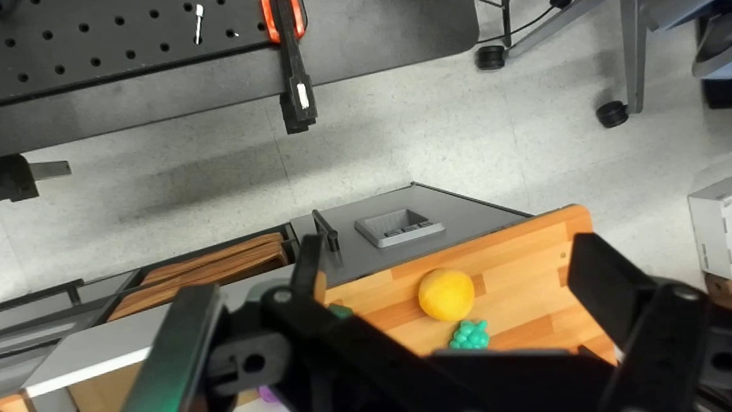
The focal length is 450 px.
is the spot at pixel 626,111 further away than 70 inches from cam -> Nope
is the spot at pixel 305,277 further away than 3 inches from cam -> Yep
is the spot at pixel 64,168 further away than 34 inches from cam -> Nope
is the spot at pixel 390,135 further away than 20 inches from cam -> Yep
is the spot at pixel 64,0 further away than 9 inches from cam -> Yep
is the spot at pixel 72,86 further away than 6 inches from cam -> Yep
